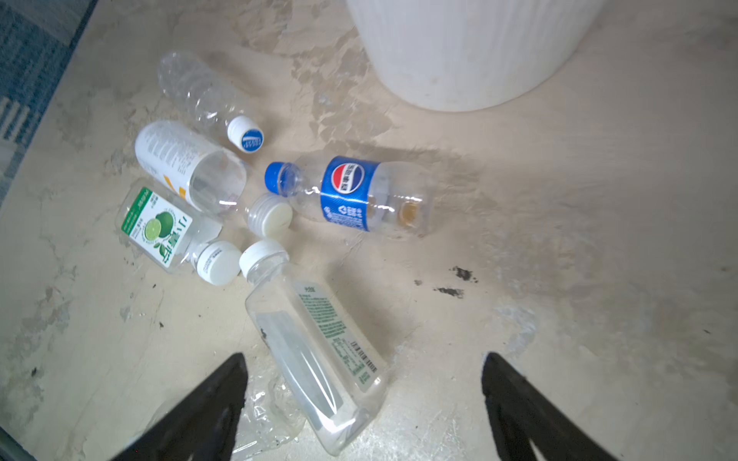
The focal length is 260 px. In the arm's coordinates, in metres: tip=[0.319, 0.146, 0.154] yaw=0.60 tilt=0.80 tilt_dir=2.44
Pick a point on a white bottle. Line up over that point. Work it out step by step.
White bottle: pixel (219, 108)
Going straight down, the gripper lands at: (408, 341)
Error right in the picture ≈ -0.185 m
Error up in the picture ≈ 0.215 m
Picture right, in the arm's axes = (cos(yaw), sin(yaw)) = (cos(0.60), sin(0.60)) = (0.825, 0.565)
Picture up, in the arm's axes = (-sin(yaw), cos(yaw)) = (-0.565, 0.825)
Move = error right × picture right + error up × picture up = -0.185 × (0.825, 0.565) + 0.215 × (-0.565, 0.825) = (-0.274, 0.073) m
New position = tip + move = (0.319, 0.146) + (-0.274, 0.073) = (0.045, 0.219) m
Distance to move = √((-0.274)² + 0.073²) = 0.284 m
Lined up to begin with (within 0.02 m)? 0.284 ≥ 0.02, so no
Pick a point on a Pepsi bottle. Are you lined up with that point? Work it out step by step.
Pepsi bottle: pixel (359, 194)
Going straight down, the gripper lands at: (408, 341)
Error right in the picture ≈ -0.026 m
Error up in the picture ≈ 0.102 m
Picture right, in the arm's axes = (cos(yaw), sin(yaw)) = (cos(0.60), sin(0.60)) = (0.825, 0.565)
Picture up, in the arm's axes = (-sin(yaw), cos(yaw)) = (-0.565, 0.825)
Move = error right × picture right + error up × picture up = -0.026 × (0.825, 0.565) + 0.102 × (-0.565, 0.825) = (-0.079, 0.069) m
New position = tip + move = (0.319, 0.146) + (-0.079, 0.069) = (0.240, 0.215) m
Distance to move = √((-0.079)² + 0.069²) = 0.105 m
Lined up (within 0.02 m)? 0.105 ≥ 0.02, so no
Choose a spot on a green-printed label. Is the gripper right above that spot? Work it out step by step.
Green-printed label: pixel (155, 223)
Going straight down, the gripper lands at: (408, 341)
Error right in the picture ≈ -0.263 m
Error up in the picture ≈ 0.106 m
Picture right, in the arm's axes = (cos(yaw), sin(yaw)) = (cos(0.60), sin(0.60)) = (0.825, 0.565)
Picture up, in the arm's axes = (-sin(yaw), cos(yaw)) = (-0.565, 0.825)
Move = error right × picture right + error up × picture up = -0.263 × (0.825, 0.565) + 0.106 × (-0.565, 0.825) = (-0.277, -0.061) m
New position = tip + move = (0.319, 0.146) + (-0.277, -0.061) = (0.042, 0.085) m
Distance to move = √((-0.277)² + (-0.061)²) = 0.284 m
Lined up (within 0.02 m)? 0.284 ≥ 0.02, so no
